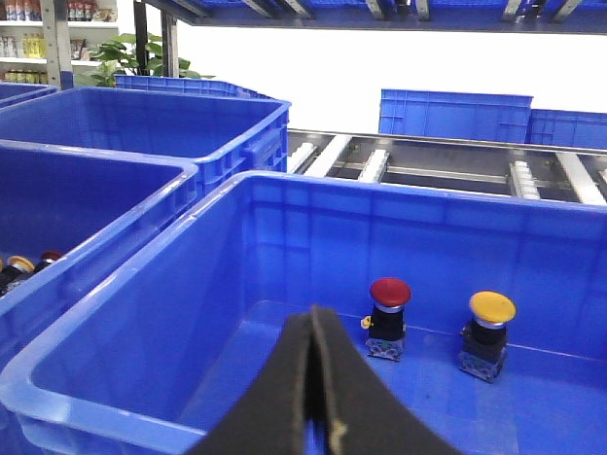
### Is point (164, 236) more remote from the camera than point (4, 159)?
no

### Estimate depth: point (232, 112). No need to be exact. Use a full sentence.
The estimated depth of point (232, 112) from the camera is 78 cm.

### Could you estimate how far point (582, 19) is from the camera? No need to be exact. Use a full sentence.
The photo places point (582, 19) at a depth of 137 cm.

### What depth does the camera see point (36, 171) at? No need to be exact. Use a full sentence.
In this image, the depth of point (36, 171) is roughly 56 cm.

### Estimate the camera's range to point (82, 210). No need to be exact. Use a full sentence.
The distance between the lens and point (82, 210) is 57 cm.

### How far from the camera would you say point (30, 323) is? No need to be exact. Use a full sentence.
Along the camera's viewing axis, point (30, 323) is 31 cm out.

